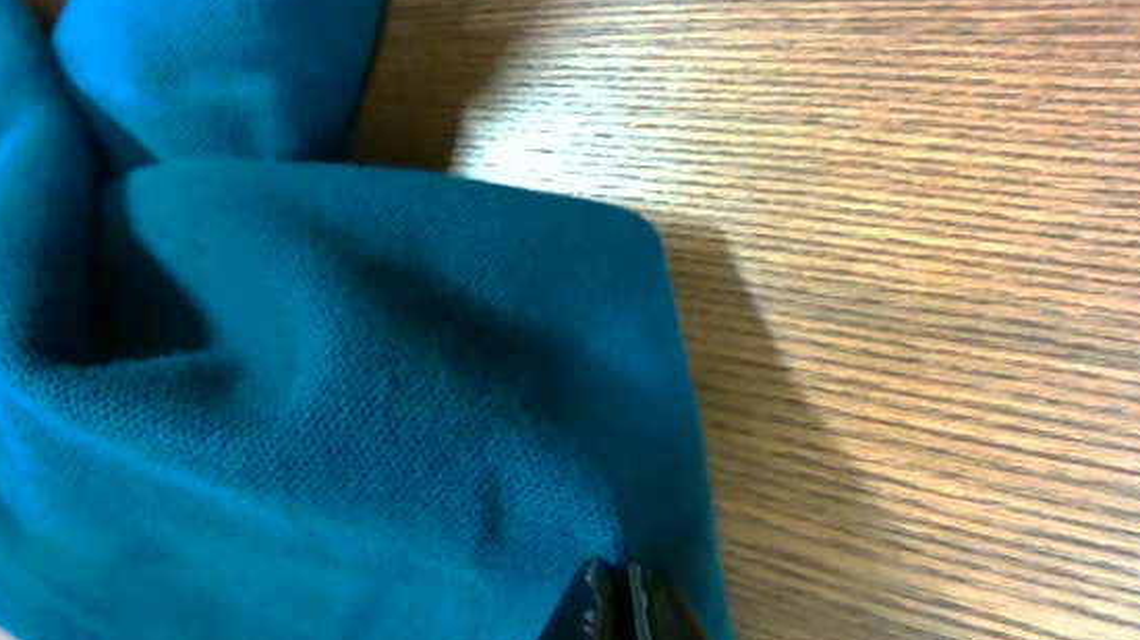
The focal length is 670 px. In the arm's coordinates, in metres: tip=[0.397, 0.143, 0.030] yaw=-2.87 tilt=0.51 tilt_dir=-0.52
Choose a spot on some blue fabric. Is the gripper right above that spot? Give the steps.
Blue fabric: at (338, 406)
Going straight down, the gripper lands at: (711, 506)
Offset right in the picture ≈ -0.053 m
Offset up in the picture ≈ 0.022 m
Picture right, in the arm's axes = (cos(yaw), sin(yaw)) = (cos(-2.87), sin(-2.87)) = (-0.963, -0.268)
Picture up, in the arm's axes = (-sin(yaw), cos(yaw)) = (0.268, -0.963)
Move = offset right × picture right + offset up × picture up = -0.053 × (-0.963, -0.268) + 0.022 × (0.268, -0.963) = (0.057, -0.007) m
Target = tip + move = (0.397, 0.143) + (0.057, -0.007) = (0.454, 0.136) m
Length of the move = √(0.057² + (-0.007)²) = 0.057 m
Lined up (within 0.02 m)? 0.057 ≥ 0.02, so no
